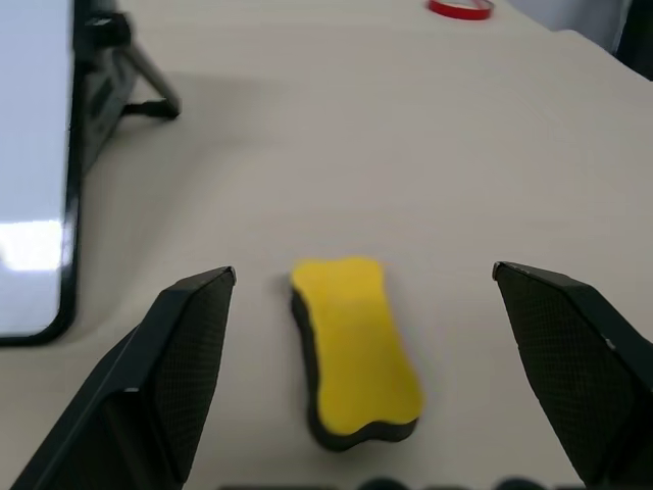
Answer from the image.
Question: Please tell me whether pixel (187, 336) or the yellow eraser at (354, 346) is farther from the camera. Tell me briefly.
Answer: The farther one is the yellow eraser at (354, 346).

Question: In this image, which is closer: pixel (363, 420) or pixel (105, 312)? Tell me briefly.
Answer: Pixel (363, 420) is in front.

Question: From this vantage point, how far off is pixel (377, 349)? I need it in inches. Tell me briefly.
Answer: The camera is 5.7 in from pixel (377, 349).

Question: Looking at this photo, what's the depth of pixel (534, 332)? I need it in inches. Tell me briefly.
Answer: The depth is 3.3 in.

